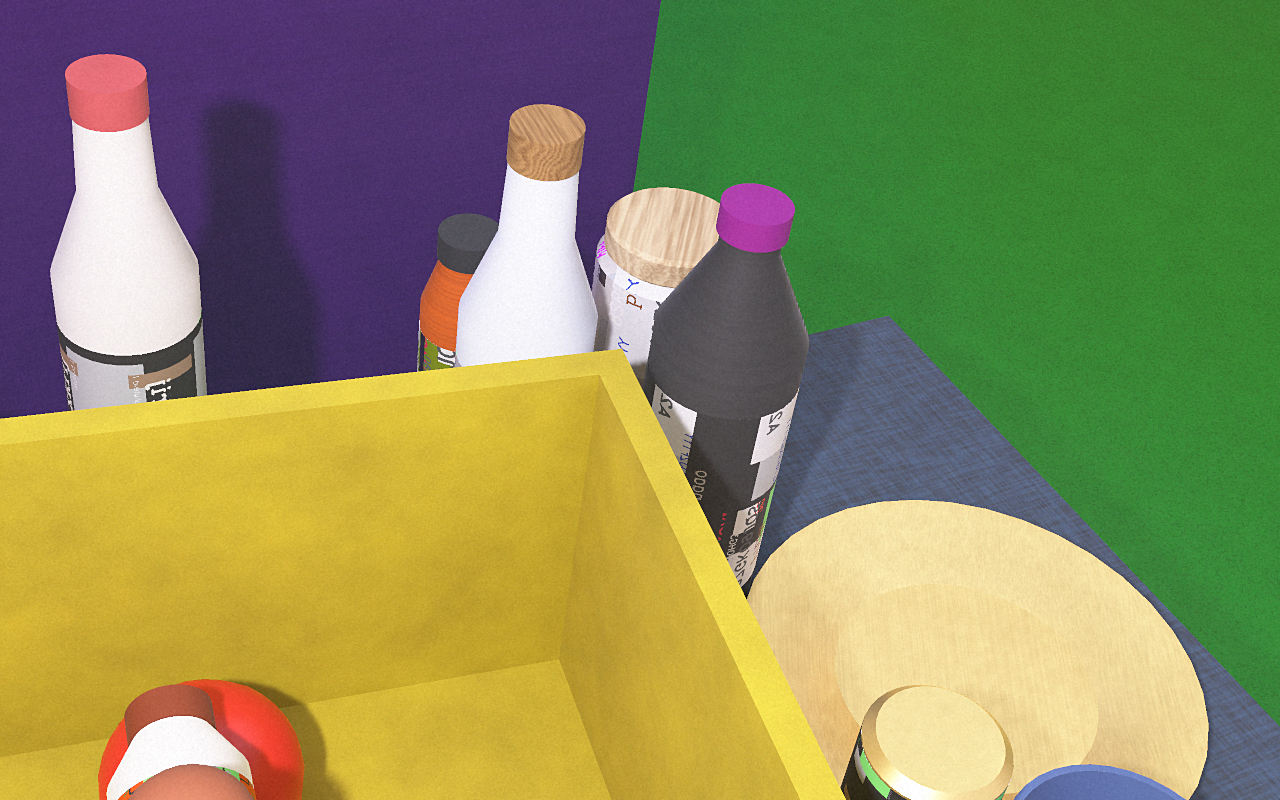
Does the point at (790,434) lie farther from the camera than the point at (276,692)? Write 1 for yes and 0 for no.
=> 1
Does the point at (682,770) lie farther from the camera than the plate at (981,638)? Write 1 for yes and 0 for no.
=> 0
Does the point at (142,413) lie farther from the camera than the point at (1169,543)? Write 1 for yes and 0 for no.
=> 0
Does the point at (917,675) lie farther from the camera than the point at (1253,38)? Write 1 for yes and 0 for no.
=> 0
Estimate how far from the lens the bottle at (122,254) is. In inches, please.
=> 25.7 in
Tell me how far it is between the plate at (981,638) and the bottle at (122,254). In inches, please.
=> 16.8 in
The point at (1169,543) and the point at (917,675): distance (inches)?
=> 51.4 in
